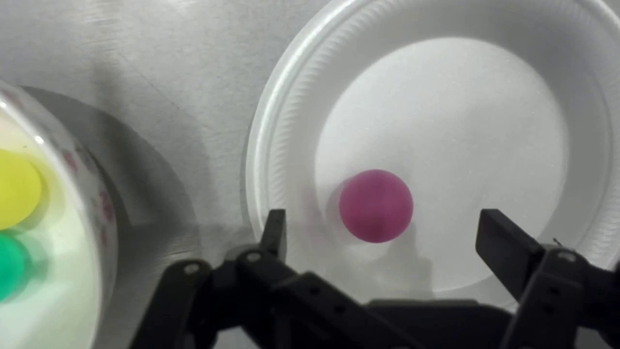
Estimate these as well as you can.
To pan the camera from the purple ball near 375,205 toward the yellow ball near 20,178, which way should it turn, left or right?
Left

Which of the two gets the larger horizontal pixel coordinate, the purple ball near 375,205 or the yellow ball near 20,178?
The purple ball

